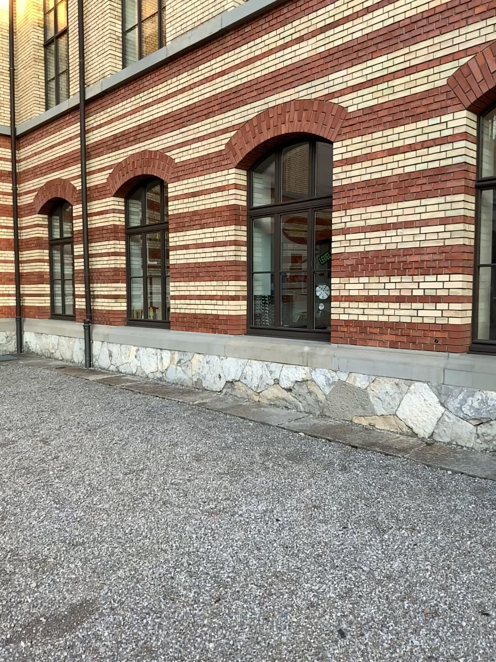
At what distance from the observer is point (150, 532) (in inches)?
139

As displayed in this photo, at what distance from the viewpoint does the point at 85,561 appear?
3.16 m

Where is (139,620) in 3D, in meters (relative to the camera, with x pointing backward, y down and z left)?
(-2.60, 1.41, 0.51)

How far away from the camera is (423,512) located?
3.82 m

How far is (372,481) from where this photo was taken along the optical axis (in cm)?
443

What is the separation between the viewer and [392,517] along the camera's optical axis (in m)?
3.73

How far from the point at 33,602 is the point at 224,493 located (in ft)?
5.53

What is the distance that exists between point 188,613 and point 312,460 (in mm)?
2450

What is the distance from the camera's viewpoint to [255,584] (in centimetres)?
291

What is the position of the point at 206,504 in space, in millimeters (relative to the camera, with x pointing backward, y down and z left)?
(-3979, 1310, 293)

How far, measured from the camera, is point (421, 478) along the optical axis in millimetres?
4469

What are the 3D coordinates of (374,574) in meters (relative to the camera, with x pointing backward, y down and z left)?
(-3.00, 1.37, -0.70)

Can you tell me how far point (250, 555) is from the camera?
3.21m

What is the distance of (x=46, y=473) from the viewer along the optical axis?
14.8 feet
